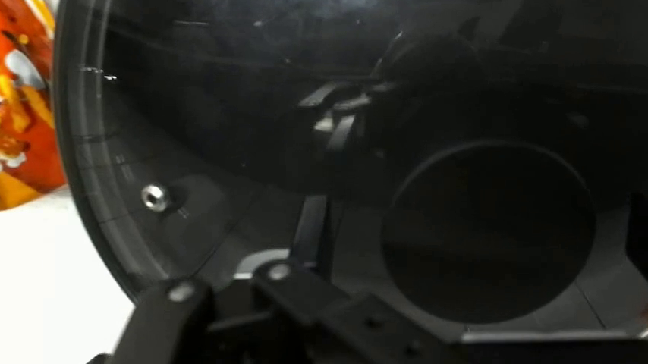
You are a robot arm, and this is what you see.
[request] Camera-to-spot at pixel [75, 85] range? Answer in a sentence.
[reply] From the lens, the spot at pixel [75, 85] is about 0.197 m away.
[request] I want to know how far the spot at pixel [100, 42] is from the camera. Answer in a sentence.
[reply] The depth at the spot at pixel [100, 42] is 0.193 m.
[request] In three-dimensional space, how far apart are the spot at pixel [100, 42] and the spot at pixel [69, 70]? Answer in a sentence.
[reply] Going straight from the spot at pixel [100, 42] to the spot at pixel [69, 70] covers 0.014 m.
